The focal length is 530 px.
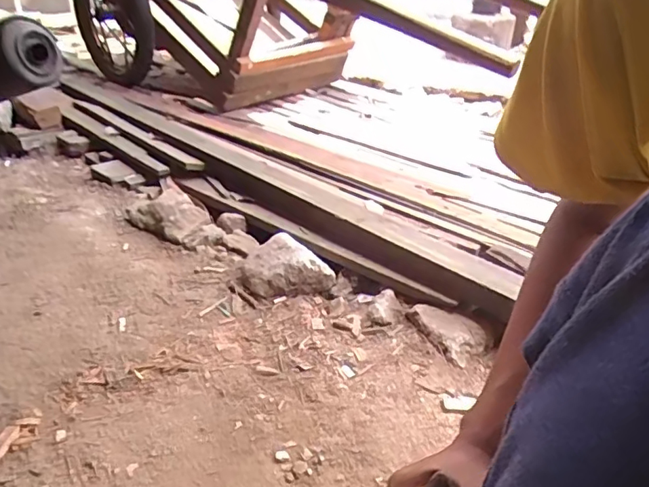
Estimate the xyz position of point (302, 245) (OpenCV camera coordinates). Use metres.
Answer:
(-0.043, 0.005, 1.012)

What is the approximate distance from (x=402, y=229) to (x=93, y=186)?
807 millimetres

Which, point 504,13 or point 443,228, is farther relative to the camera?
point 504,13

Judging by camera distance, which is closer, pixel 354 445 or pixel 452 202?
pixel 354 445

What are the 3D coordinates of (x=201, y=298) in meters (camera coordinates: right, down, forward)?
(-0.231, 0.103, 0.987)

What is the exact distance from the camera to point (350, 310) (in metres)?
0.969

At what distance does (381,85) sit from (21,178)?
1.374 meters

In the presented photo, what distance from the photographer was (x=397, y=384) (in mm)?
800

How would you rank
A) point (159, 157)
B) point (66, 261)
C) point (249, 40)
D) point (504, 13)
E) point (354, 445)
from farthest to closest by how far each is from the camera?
point (504, 13) → point (249, 40) → point (159, 157) → point (66, 261) → point (354, 445)

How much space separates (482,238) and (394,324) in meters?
0.304

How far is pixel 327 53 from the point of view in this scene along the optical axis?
6.377 ft

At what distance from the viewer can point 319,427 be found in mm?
737

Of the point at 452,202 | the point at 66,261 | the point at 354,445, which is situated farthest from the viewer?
the point at 452,202

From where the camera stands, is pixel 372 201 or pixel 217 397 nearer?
pixel 217 397

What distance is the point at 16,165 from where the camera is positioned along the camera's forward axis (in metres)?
1.463

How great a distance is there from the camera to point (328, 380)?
32.11 inches

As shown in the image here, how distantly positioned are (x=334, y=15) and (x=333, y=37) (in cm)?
8.8

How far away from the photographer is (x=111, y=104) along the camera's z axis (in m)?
1.696

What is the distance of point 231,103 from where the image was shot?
166.9 cm

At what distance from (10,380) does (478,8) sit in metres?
2.376

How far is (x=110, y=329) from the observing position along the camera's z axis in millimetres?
910

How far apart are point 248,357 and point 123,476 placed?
9.93 inches

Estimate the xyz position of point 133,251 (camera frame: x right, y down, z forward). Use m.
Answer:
(-0.409, 0.018, 1.122)
